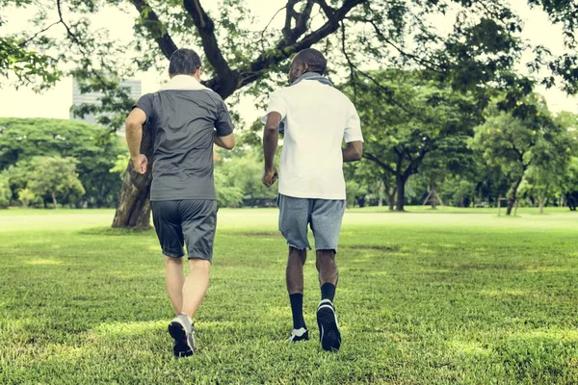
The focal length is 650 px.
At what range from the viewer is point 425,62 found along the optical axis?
1812 cm

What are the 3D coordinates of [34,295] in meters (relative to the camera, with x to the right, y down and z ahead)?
(-2.86, 1.15, 7.25)

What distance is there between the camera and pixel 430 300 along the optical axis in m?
6.76

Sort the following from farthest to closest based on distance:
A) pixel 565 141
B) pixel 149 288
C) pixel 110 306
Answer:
pixel 565 141 > pixel 149 288 > pixel 110 306

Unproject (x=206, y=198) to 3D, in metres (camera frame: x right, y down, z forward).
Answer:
(-0.58, 0.04, 4.51)

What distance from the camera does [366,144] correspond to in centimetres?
4906

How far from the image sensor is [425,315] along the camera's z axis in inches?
230

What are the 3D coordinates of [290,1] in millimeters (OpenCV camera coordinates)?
(43, -5688, 19203)

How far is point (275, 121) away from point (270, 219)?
3044 cm

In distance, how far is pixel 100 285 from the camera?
809cm

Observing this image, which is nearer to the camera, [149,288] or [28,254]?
[149,288]

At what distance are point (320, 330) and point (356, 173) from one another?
54154 millimetres

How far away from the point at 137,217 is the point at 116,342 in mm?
16589

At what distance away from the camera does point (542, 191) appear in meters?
50.8

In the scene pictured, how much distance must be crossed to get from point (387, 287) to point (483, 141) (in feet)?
120

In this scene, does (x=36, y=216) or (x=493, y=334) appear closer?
(x=493, y=334)

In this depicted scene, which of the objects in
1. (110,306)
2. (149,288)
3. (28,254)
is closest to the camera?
(110,306)

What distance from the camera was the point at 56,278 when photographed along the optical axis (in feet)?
28.9

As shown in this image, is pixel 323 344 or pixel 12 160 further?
pixel 12 160

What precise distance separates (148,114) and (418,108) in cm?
1702

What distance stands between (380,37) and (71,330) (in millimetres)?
15435

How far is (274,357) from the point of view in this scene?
13.7 feet

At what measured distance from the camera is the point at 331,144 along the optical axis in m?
4.75
